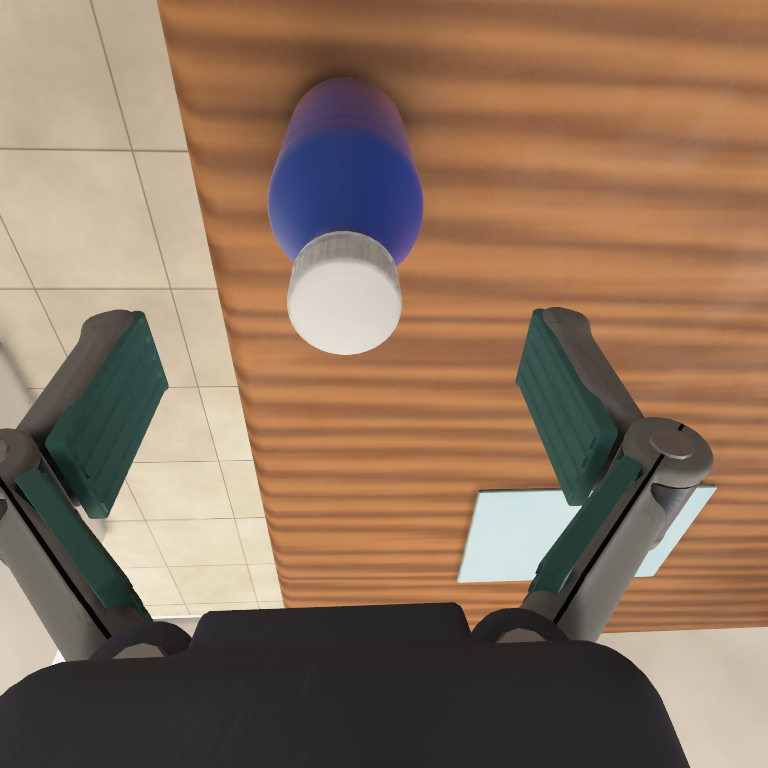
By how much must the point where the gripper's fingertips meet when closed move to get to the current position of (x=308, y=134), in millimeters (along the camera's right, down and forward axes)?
(-11, -60, 8)

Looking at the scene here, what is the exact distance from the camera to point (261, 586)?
81.50 inches

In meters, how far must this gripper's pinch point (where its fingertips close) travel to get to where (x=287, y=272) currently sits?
0.129

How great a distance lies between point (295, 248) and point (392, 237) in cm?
2.6

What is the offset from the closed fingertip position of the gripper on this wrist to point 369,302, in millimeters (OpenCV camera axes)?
(7, -8, -22)

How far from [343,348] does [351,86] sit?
115mm

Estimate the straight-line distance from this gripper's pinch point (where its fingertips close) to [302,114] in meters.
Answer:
0.087

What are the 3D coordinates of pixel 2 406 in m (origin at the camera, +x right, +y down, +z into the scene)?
(-0.932, 0.055, 1.248)

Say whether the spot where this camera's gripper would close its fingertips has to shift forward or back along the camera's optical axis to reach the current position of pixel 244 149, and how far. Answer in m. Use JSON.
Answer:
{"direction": "forward", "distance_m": 0.078}

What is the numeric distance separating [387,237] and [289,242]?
0.028m

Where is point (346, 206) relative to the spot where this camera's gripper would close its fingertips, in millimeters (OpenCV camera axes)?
(1, -35, -7)

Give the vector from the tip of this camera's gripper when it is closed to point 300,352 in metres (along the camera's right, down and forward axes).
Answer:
(-0.036, -0.007, 0.148)

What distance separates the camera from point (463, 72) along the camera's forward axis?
0.199 meters

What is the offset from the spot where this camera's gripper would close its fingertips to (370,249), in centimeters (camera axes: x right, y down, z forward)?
(0.8, -2.0, -2.3)

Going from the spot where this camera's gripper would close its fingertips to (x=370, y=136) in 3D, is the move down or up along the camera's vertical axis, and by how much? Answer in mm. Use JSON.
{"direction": "up", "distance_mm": 58}

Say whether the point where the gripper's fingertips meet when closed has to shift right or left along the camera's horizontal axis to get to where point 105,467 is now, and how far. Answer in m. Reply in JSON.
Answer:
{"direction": "left", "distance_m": 0.047}

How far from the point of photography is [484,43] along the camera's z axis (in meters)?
0.193

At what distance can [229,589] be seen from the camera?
2073mm

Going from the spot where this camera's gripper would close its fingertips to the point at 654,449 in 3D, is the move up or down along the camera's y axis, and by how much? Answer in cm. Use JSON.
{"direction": "down", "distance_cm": 2.2}

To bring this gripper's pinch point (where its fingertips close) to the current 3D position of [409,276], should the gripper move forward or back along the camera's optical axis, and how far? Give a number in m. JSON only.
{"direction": "forward", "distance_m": 0.120}
